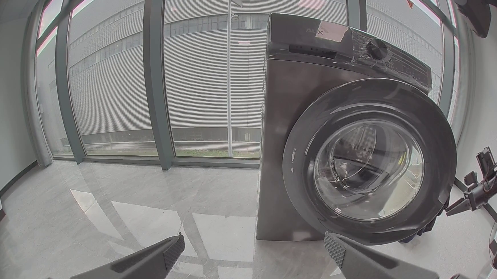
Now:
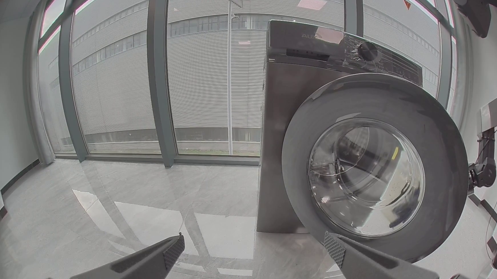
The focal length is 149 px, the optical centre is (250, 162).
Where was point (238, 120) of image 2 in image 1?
[238, 120]
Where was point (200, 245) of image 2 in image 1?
[200, 251]
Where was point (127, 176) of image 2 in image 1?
[125, 178]
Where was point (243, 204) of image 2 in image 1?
[242, 209]
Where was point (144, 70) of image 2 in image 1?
[142, 71]
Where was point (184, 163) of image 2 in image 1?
[182, 165]
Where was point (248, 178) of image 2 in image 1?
[247, 181]
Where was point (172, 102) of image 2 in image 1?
[171, 102]
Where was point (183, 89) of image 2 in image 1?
[183, 89]
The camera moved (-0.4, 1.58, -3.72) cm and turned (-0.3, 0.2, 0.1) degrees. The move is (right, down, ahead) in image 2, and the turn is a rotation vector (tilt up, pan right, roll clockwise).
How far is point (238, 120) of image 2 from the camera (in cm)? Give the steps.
In image 1: (238, 120)
Lens distortion: small
Without the rotation = (238, 120) rotated by (0.3, -0.2, -0.1) degrees = (237, 119)
Disparity in x = 237 - 238 = -1 px, too small to triangulate
Depth by eye ≈ 118.5 cm
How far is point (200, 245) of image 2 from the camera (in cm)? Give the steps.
In image 1: (200, 251)
Lens distortion: too large to triangulate
Depth by eye ≈ 62.7 cm
